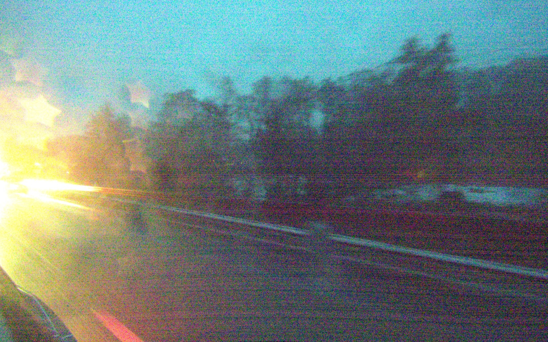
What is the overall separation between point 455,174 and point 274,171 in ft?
83.7

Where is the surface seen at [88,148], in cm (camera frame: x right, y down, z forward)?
(-4385, -519, 6902)

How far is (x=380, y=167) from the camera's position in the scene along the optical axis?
127 feet

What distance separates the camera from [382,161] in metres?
43.3

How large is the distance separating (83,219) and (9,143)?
52260 millimetres

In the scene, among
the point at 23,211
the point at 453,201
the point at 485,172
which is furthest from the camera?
the point at 485,172

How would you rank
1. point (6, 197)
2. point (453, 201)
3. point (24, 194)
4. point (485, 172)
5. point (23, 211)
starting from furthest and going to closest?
point (485, 172), point (453, 201), point (24, 194), point (6, 197), point (23, 211)

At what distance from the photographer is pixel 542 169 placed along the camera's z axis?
34.2m

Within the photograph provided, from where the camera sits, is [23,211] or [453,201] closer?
[23,211]

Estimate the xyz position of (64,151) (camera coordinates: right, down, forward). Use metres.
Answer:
(-21.42, -1.93, 29.68)

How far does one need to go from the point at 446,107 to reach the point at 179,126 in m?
41.8

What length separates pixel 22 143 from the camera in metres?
27.6

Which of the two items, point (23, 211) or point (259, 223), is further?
point (259, 223)

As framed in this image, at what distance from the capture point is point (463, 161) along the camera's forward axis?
116 ft

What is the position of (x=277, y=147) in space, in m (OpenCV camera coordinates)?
(1.45, -3.84, 50.69)

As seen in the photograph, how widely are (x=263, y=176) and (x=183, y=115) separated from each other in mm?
21059

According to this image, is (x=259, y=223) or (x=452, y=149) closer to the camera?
(x=259, y=223)

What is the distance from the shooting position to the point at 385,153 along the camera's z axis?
41.0 m

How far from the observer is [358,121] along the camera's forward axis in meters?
43.7

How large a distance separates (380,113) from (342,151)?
2590 centimetres

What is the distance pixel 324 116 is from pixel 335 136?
929cm

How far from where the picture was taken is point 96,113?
69686 millimetres

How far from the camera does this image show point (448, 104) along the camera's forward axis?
33.4 m
